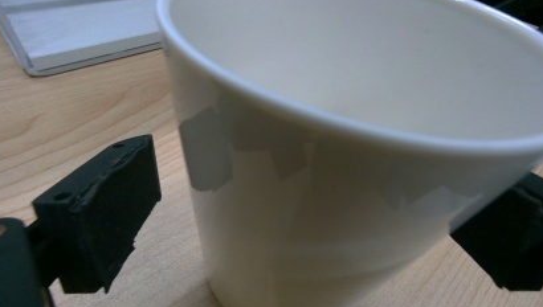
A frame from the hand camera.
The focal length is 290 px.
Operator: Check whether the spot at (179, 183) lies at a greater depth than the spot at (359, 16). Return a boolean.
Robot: true
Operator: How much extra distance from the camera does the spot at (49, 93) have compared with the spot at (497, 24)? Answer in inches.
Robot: 4.7 in
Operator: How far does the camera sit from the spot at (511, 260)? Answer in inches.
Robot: 2.4 in
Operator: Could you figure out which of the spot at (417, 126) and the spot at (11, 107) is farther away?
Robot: the spot at (11, 107)
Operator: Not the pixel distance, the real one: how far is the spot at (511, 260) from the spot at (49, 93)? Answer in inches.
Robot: 9.4 in
